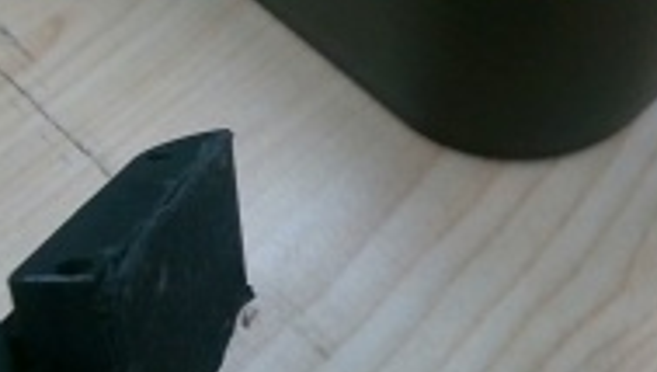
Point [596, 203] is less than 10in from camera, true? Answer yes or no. Yes.
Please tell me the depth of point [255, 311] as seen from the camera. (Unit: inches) 6.7in.
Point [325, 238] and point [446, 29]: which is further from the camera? Point [325, 238].
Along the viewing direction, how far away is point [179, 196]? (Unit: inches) 3.5in.
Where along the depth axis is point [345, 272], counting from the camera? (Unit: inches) 6.8in.
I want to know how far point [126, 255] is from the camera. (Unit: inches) 3.0in.
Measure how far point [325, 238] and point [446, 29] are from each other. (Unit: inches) 2.2in.
